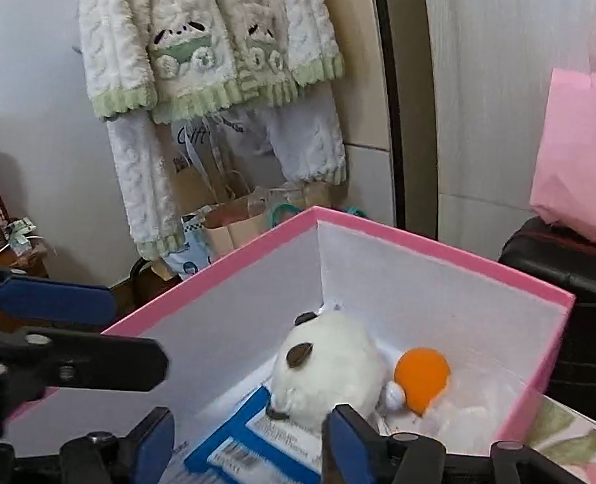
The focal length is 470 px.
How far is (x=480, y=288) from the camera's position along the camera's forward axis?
28.1cm

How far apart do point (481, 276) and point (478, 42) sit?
68.5cm

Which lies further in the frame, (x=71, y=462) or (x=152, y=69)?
(x=152, y=69)

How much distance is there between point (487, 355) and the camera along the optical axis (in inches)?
11.34

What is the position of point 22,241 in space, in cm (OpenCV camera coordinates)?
(-65.3, -1.8, 100.1)

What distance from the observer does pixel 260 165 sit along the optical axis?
1.437 meters

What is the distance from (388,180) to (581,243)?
573mm

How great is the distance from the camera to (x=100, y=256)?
1.487m

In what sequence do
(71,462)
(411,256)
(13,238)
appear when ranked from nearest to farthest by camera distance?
1. (71,462)
2. (411,256)
3. (13,238)

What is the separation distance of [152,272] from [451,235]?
3.465 feet

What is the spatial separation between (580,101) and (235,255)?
65.6 centimetres

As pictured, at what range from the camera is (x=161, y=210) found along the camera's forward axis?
999mm

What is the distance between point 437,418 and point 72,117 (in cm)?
138.6

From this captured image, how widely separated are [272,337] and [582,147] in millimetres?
611

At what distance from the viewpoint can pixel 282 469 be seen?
25.0 cm

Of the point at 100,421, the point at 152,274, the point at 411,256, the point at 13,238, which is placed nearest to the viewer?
the point at 100,421

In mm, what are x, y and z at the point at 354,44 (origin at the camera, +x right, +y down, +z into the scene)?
(140, -472, 1062)

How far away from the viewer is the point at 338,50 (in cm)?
100.4

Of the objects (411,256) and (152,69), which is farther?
(152,69)

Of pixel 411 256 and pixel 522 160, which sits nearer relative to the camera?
pixel 411 256

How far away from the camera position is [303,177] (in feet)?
3.999

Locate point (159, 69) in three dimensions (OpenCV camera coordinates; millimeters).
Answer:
(-254, -336, 842)

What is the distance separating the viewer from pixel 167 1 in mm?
797
